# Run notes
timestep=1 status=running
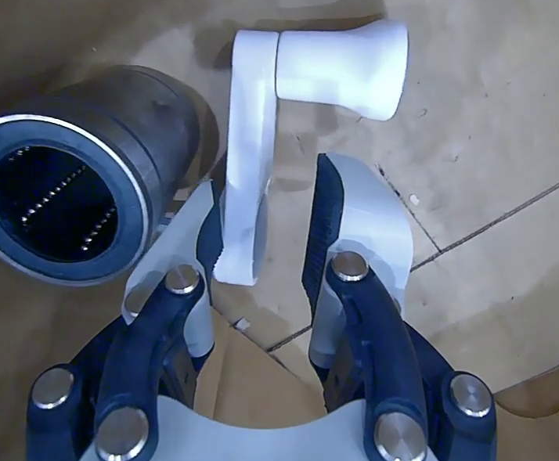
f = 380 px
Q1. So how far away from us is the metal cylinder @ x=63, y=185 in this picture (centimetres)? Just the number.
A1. 11.7

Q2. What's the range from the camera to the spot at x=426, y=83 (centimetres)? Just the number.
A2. 14.2

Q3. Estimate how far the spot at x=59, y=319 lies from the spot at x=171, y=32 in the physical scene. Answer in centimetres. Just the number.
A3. 10.9

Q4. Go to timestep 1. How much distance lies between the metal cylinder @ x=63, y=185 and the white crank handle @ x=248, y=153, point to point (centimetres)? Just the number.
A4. 5.9

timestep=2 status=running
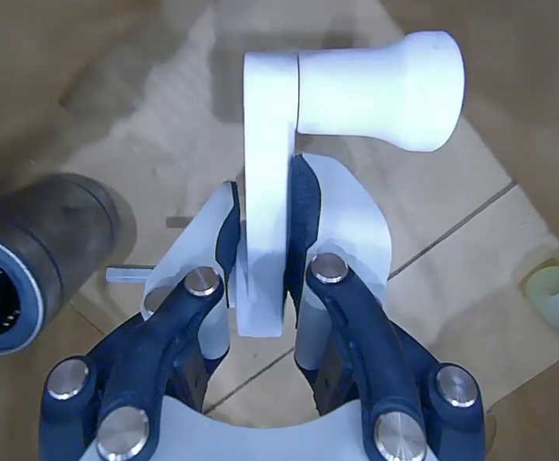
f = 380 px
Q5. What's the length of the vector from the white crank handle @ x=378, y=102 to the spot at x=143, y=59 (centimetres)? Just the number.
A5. 11.4

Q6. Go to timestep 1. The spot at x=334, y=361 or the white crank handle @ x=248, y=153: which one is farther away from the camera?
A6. white crank handle @ x=248, y=153

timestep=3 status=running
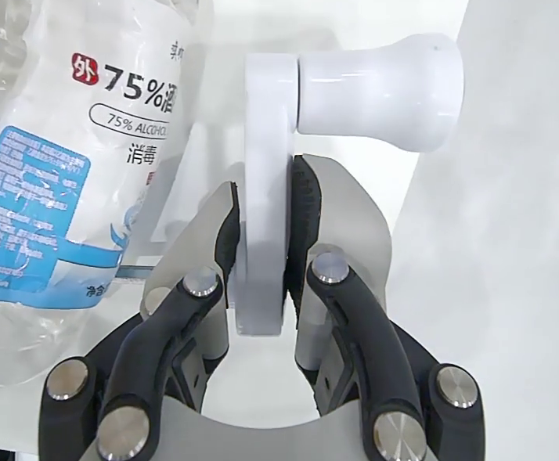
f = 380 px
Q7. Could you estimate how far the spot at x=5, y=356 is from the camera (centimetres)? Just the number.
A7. 11.0

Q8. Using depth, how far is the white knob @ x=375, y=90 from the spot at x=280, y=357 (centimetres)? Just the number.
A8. 12.8

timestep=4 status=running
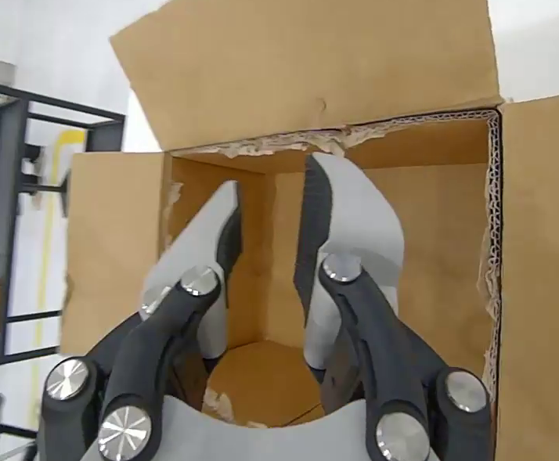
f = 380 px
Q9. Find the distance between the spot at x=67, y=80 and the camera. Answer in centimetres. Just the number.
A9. 253.0

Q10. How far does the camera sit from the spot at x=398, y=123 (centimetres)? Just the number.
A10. 22.6

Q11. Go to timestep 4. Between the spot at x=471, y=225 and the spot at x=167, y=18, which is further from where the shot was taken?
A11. spot at x=471, y=225

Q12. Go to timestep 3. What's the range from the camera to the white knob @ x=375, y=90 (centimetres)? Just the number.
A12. 10.0

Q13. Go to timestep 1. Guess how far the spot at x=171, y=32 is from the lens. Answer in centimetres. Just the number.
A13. 13.1

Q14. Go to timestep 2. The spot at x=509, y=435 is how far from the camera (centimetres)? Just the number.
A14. 22.2

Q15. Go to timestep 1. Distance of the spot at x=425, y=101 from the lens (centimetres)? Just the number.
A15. 14.6

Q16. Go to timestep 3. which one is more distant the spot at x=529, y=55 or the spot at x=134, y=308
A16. spot at x=529, y=55

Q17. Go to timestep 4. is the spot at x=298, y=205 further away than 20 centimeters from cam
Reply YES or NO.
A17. YES.

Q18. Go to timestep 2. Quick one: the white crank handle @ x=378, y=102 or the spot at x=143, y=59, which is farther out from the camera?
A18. spot at x=143, y=59

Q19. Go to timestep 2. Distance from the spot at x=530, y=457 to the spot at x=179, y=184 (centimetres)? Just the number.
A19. 23.4

